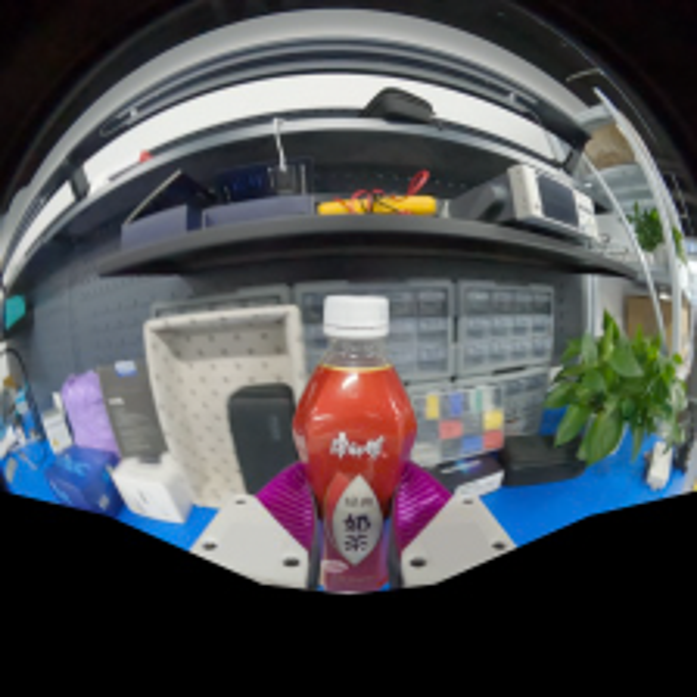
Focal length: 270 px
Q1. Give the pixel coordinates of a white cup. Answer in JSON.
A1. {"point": null}

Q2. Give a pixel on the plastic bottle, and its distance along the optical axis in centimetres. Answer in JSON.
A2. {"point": [353, 437], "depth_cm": 9.2}

